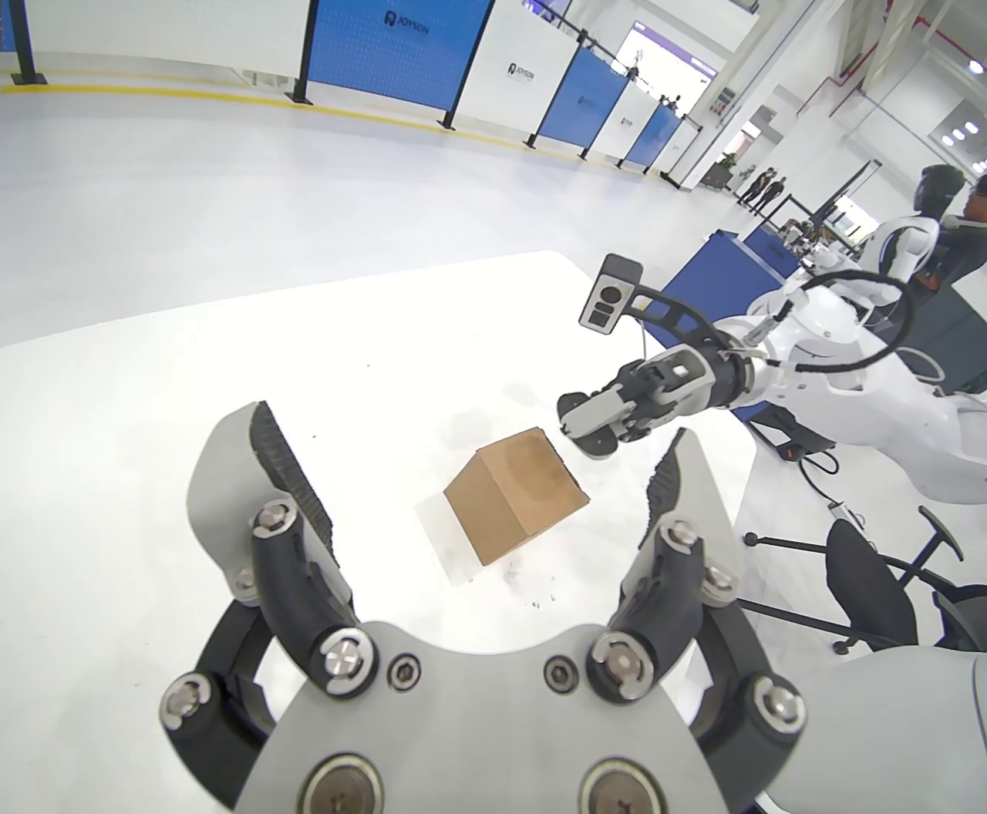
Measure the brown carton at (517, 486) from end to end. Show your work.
True span ≈ 10.8 cm
Opposite edges: (460, 521), (561, 460)
Span in the image = √((561 - 460)² + (521 - 460)²) = 118 px
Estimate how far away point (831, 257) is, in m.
1.631
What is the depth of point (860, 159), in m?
4.788
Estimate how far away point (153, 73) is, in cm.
178.5
